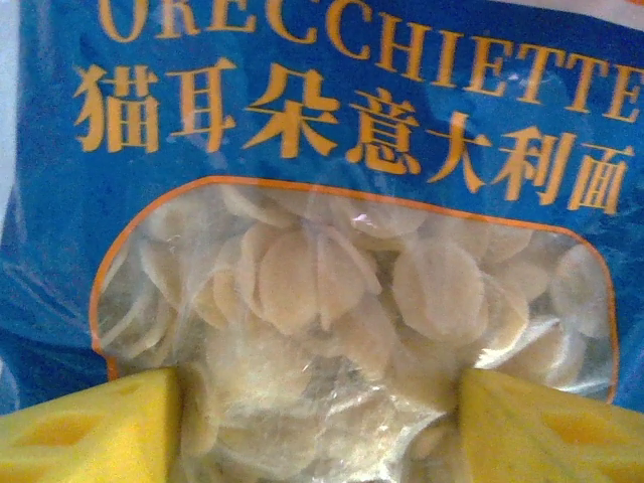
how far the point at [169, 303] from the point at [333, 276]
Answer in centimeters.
Around 3.5 cm
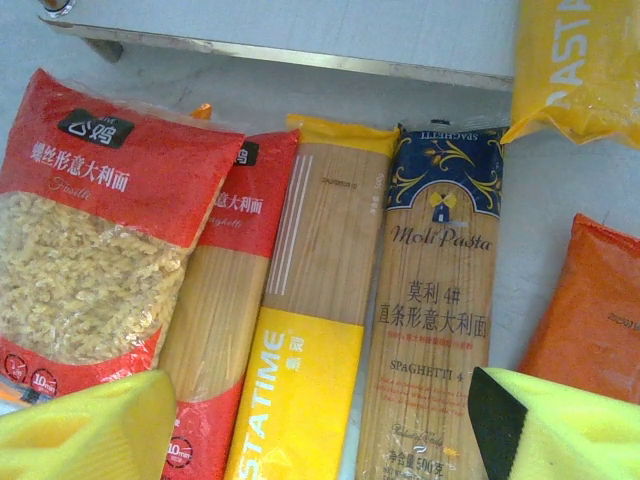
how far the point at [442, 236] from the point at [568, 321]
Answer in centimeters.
Around 9.3 cm
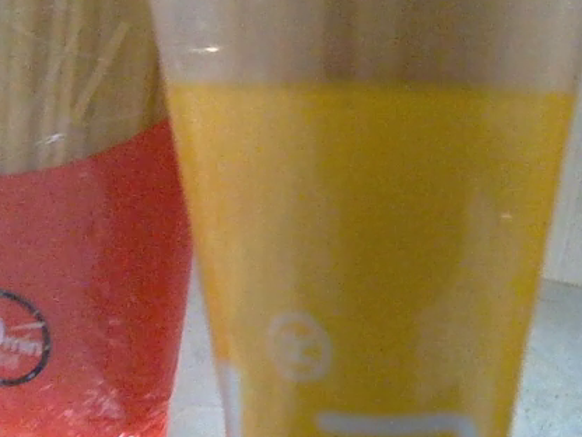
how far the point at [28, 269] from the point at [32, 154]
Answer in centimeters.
Around 2.3 cm
